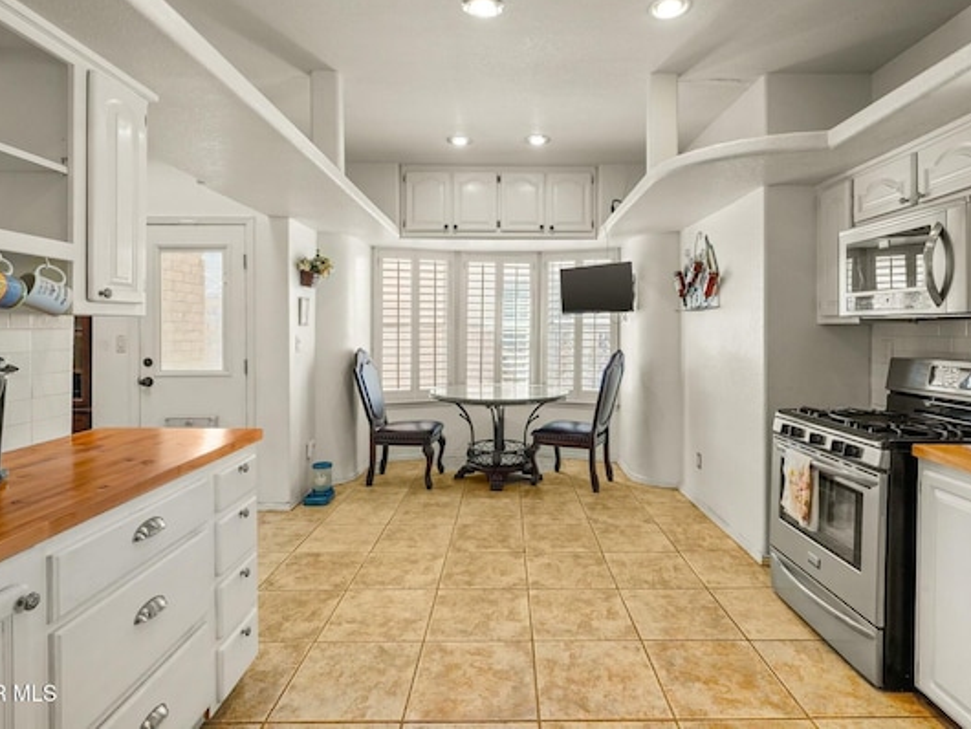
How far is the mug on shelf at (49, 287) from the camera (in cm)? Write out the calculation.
Edges: (46, 260), (46, 313)
Physical span ≈ 15.2 cm
Apparent span = 313 - 260 = 53 px
Focal length ≈ 560 px
Depth = focal length * physical span / apparent span = 560 * 15.2 / 53 = 160.6 cm
